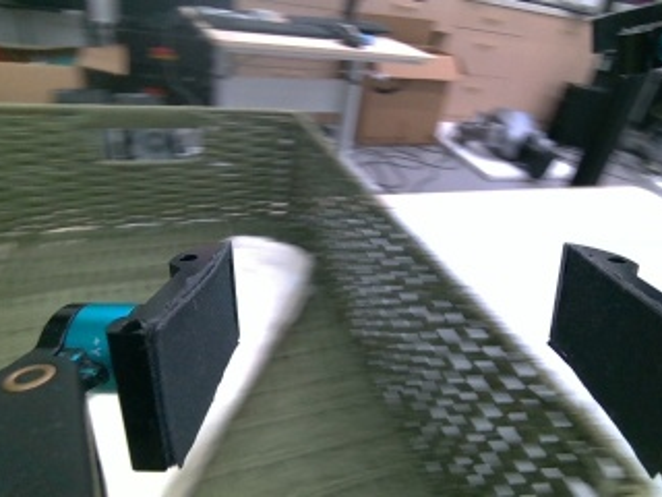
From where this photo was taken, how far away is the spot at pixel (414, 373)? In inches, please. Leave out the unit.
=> 10.3
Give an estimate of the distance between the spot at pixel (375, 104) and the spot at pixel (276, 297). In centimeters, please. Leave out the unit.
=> 223.1
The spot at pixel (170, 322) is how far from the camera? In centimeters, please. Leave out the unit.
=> 7.2
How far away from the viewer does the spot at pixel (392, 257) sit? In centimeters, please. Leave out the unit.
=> 27.3
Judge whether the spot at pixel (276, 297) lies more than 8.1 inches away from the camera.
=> yes
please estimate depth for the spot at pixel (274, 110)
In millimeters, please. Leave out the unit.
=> 413
